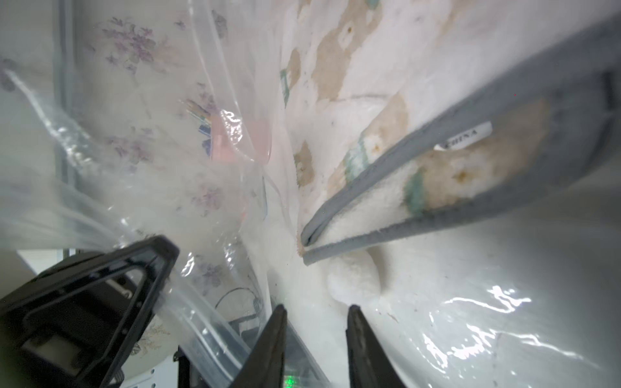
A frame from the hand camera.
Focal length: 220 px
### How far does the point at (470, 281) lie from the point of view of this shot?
Maybe 11.9 centimeters.

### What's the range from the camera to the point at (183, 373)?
Estimated at 28.9 centimeters.

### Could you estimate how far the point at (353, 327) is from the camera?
7.7 centimeters, roughly.

